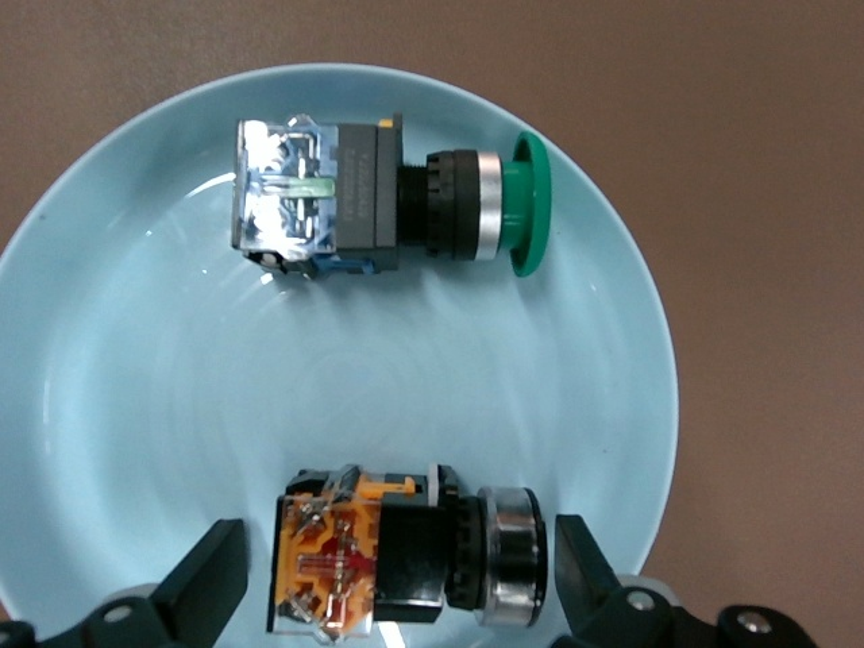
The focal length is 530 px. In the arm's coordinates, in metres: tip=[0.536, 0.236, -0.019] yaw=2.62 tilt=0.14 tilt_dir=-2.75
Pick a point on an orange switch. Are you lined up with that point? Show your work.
Orange switch: pixel (386, 560)
Spot straight below the gripper: (403, 527)
Error right in the image ~ -0.005 m
Error up in the image ~ 0.004 m
Image right, in the arm's axes = (cos(yaw), sin(yaw)) = (cos(2.62), sin(2.62)) = (-0.867, 0.498)
Image up, in the arm's axes = (-sin(yaw), cos(yaw)) = (-0.498, -0.867)
Move = error right * image right + error up * image up = -0.005 * (-0.867, 0.498) + 0.004 * (-0.498, -0.867) = (0.002, -0.006) m
Target = tip + move = (0.536, 0.236) + (0.002, -0.006) = (0.538, 0.230) m
Length of the move = sqrt(0.002**2 + (-0.006)**2) = 0.006 m
Lined up (within 0.02 m)? 0.006 < 0.02, so yes
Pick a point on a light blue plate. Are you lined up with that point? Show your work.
Light blue plate: pixel (122, 405)
Spot straight below the gripper: (403, 527)
Error right in the image ~ -0.079 m
Error up in the image ~ 0.042 m
Image right, in the arm's axes = (cos(yaw), sin(yaw)) = (cos(2.62), sin(2.62)) = (-0.867, 0.498)
Image up, in the arm's axes = (-sin(yaw), cos(yaw)) = (-0.498, -0.867)
Move = error right * image right + error up * image up = -0.079 * (-0.867, 0.498) + 0.042 * (-0.498, -0.867) = (0.048, -0.076) m
Target = tip + move = (0.536, 0.236) + (0.048, -0.076) = (0.584, 0.160) m
Length of the move = sqrt(0.048**2 + (-0.076)**2) = 0.090 m
Lined up (within 0.02 m)? 0.090 >= 0.02, so no
